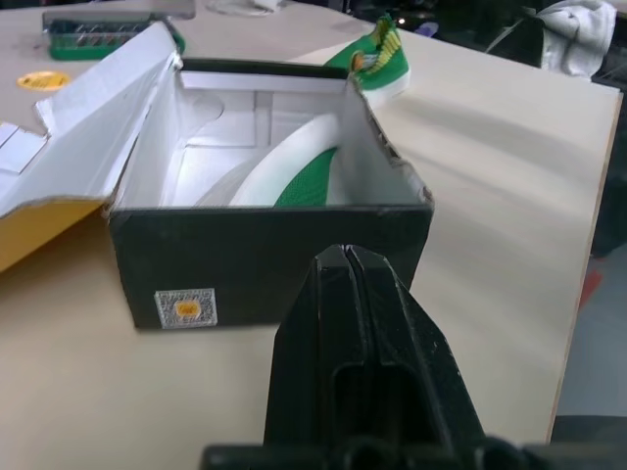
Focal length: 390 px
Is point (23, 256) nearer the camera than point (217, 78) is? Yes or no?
Yes

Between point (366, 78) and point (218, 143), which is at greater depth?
Point (366, 78)

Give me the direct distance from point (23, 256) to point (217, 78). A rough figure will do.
181 millimetres

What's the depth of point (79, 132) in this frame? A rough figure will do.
280 millimetres

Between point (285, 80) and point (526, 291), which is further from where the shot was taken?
Point (285, 80)

